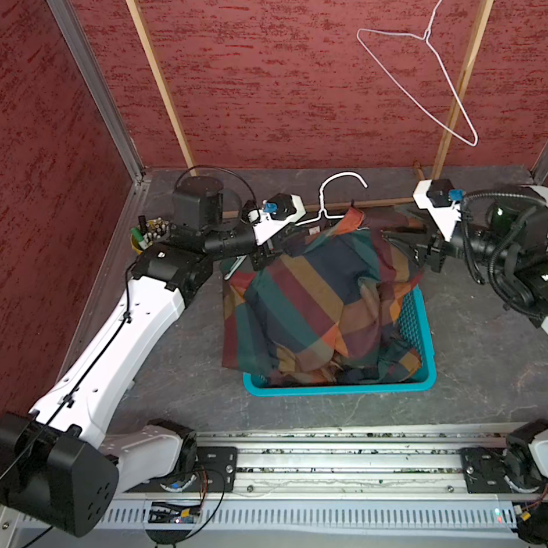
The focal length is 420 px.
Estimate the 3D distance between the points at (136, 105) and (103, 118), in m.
0.092
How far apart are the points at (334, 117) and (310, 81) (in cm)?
12.3
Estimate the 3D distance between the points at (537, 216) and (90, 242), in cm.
98.2
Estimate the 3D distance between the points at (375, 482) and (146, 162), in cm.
101.4
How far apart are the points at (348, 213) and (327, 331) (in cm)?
19.8
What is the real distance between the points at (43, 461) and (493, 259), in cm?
56.7
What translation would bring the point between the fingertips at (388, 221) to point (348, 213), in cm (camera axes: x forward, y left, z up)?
1.2, 6.4, 1.2
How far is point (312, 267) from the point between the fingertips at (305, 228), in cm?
7.5
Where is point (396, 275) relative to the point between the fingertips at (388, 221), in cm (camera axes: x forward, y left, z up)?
3.2, -1.8, -9.4
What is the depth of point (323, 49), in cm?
96.6
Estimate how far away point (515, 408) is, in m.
0.828
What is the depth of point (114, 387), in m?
0.439
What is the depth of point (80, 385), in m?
0.424
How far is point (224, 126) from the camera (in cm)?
114.8
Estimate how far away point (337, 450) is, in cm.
79.0
